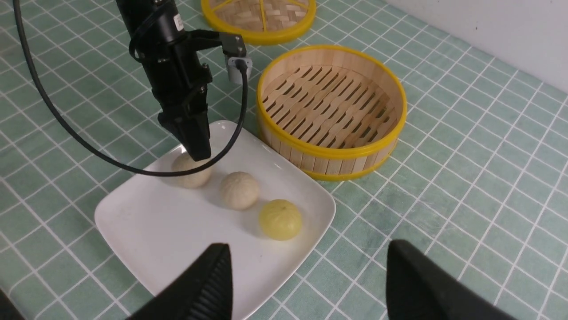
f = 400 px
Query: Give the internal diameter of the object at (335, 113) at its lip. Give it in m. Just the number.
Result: 0.22
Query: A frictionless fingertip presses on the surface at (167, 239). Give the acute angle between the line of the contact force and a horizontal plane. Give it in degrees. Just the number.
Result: 90
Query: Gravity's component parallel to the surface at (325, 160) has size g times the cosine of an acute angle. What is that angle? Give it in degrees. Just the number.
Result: 0
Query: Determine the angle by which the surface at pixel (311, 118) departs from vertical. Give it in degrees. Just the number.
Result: 90
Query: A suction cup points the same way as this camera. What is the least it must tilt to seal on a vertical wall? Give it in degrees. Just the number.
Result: 52
